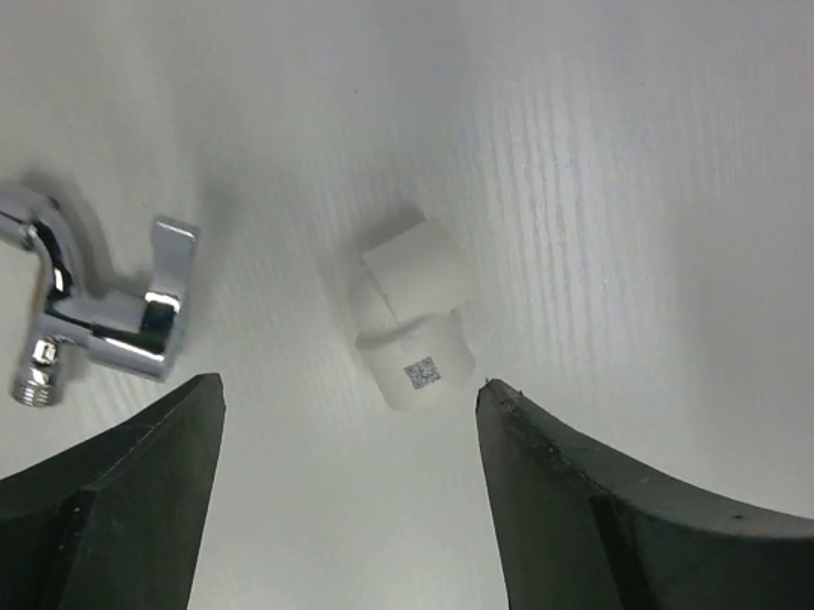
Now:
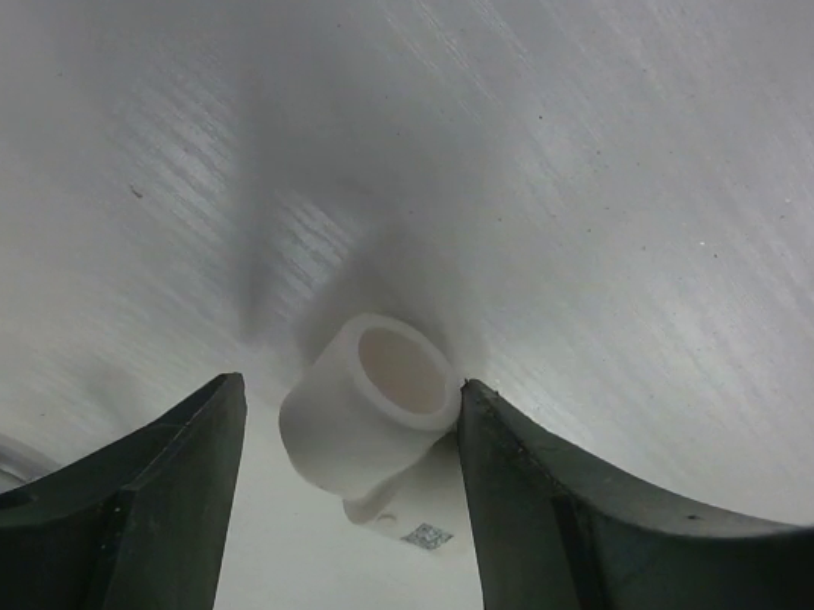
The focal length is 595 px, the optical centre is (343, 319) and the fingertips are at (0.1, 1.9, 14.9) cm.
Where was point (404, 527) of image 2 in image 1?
[414, 356]
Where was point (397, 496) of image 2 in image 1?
[423, 327]
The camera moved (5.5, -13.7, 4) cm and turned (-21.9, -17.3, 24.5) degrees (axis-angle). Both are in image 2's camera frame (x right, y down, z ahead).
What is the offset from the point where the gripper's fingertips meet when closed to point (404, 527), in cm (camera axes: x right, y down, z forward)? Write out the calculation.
Match in image 1: (414, 356)
Lens distortion: small
Corrected for the turn = (414, 356) rotated by (21.9, 17.3, -24.5) degrees = (574, 38)
Disparity in y = 38 - 527 = -489 px
Pixels from centre = 38 - 319 = -281 px
Depth = (focal length * move down - pixels from centre * move ahead) / disparity = (595 * (-13.7) - (-281) * 4) / (-489) = (-8151.5 - (-1124)) / (-489) = -7027.5 / (-489) = 14.4 cm
Right of the camera = (x - centre x) * depth / focal length = (404 - 343) * 14.4 / 595 = 1.5 cm
Down from the camera = (y - centre y) * depth / focal length = (527 - 319) * 14.4 / 595 = 5.0 cm
From the fingertips = (right, down, depth) - fingertips = (1.5, 5.0, 14.4) - (0.1, 1.9, 14.9) = (1.4, 3.1, -0.5) cm
Would closing now pinch that exact spot? maybe
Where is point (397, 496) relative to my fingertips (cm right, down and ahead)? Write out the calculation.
Match in image 1: (423, 327)
Lens distortion: small
Corrected for the turn = (423, 327) rotated by (21.9, 17.3, -24.5) degrees = (573, -2)
Disparity in y = -2 - 496 = -498 px
Pixels from centre = -2 - 319 = -321 px
Depth = (focal length * move down - pixels from centre * move ahead) / disparity = (595 * (-13.7) - (-321) * 4) / (-498) = (-8151.5 - (-1284)) / (-498) = -6867.5 / (-498) = 13.8 cm
Right of the camera = (x - centre x) * depth / focal length = (397 - 343) * 13.8 / 595 = 1.3 cm
Down from the camera = (y - centre y) * depth / focal length = (496 - 319) * 13.8 / 595 = 4.1 cm
From the fingertips = (right, down, depth) - fingertips = (1.3, 4.1, 13.8) - (0.1, 1.9, 14.9) = (1.2, 2.2, -1.1) cm
Would closing now pinch that exact spot? yes
